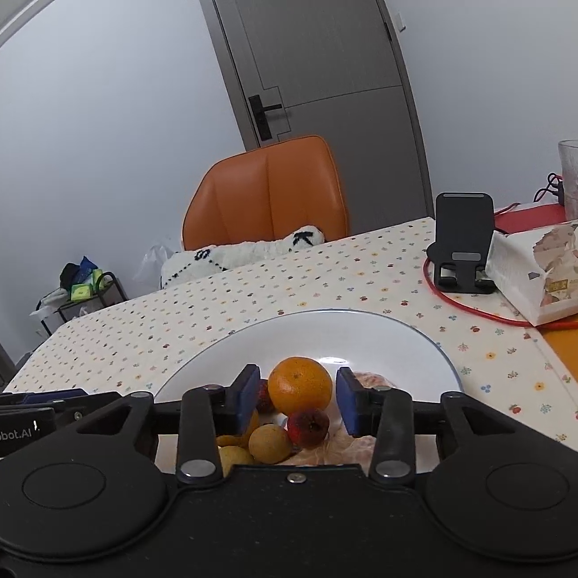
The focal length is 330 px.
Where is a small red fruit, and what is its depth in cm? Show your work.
Location: (307, 428)
Edge pixels: (286, 429), (328, 429)
Size in the image = 328 - 286 = 42 px
True size ~ 2.4 cm
Distance from the camera = focal length * true size / size in the image = 330 * 2.4 / 42 = 18.9 cm
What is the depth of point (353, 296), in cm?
34.8
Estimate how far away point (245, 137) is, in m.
1.505
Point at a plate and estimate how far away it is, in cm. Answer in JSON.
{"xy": [359, 340], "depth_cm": 23.9}
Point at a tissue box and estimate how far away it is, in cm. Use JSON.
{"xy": [542, 270], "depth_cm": 19.4}
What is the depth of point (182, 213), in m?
1.685
